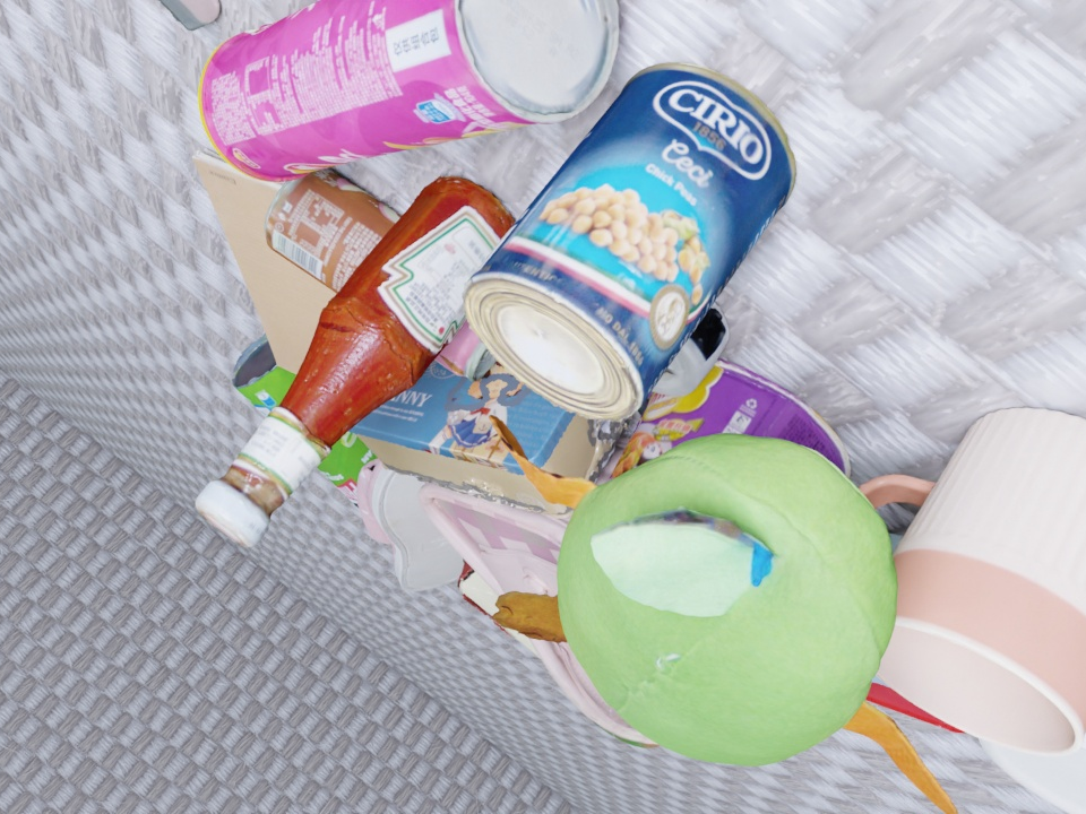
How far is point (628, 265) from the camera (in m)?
0.337
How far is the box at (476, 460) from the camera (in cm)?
63.5
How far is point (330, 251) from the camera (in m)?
0.556
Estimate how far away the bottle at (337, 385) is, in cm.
50.0
